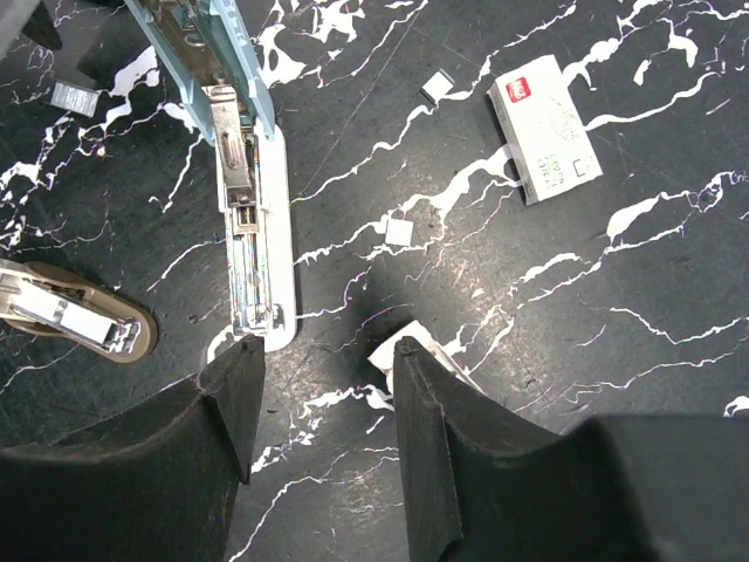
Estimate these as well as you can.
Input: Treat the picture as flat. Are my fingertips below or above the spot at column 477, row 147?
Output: Below.
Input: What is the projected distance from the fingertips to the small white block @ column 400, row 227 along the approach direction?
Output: Approximately 3.5 in.
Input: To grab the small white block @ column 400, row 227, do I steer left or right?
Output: Right.
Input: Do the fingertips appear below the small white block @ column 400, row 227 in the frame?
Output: Yes.
